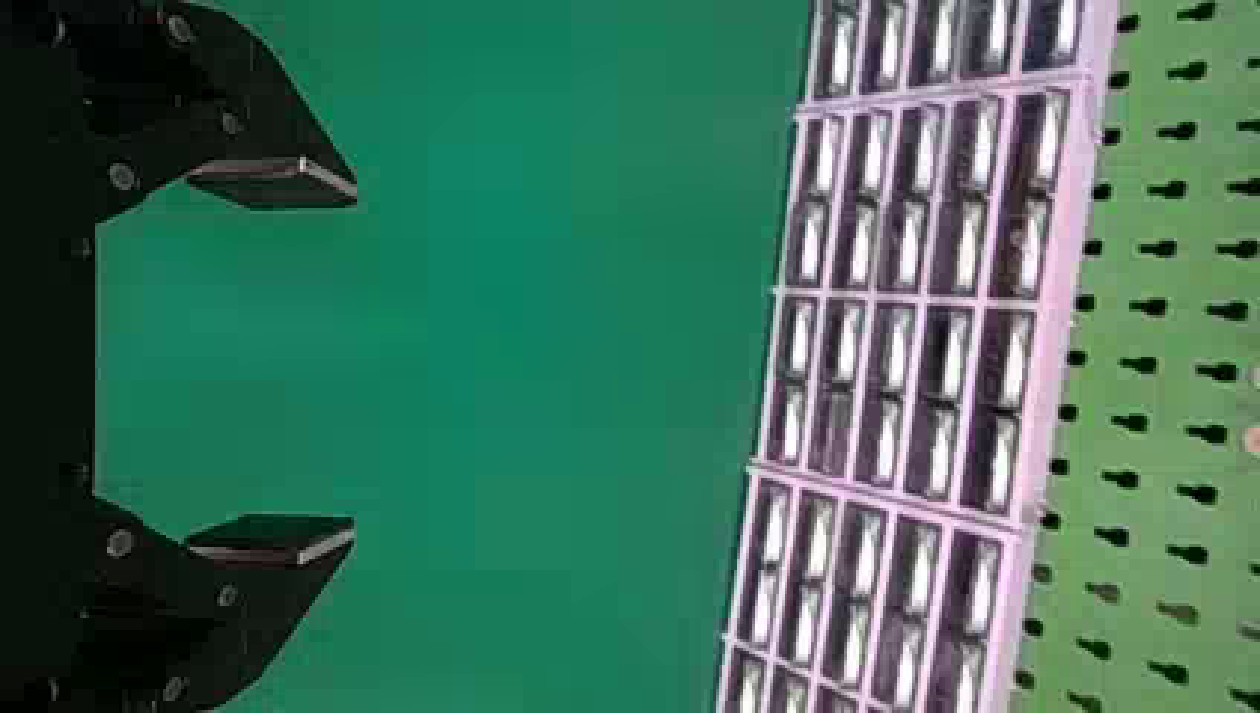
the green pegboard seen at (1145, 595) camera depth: 20.9 in
